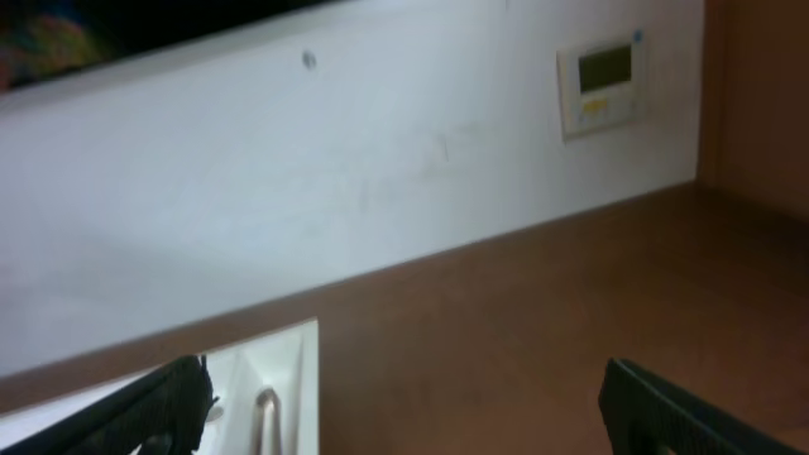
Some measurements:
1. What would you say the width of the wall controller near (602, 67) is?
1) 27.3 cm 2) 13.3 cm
2) 13.3 cm
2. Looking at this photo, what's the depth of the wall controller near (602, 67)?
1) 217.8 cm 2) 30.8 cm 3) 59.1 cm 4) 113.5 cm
3) 59.1 cm
